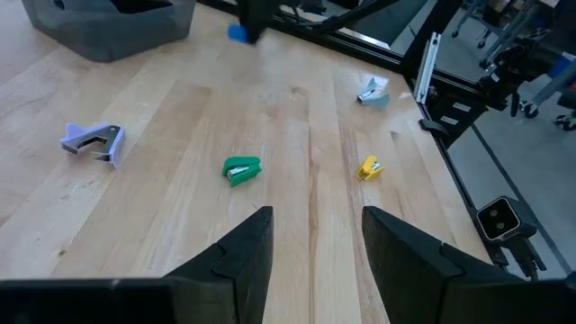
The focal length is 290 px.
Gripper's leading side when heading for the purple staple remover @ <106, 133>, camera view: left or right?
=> left
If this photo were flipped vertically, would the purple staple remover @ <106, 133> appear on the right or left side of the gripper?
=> left
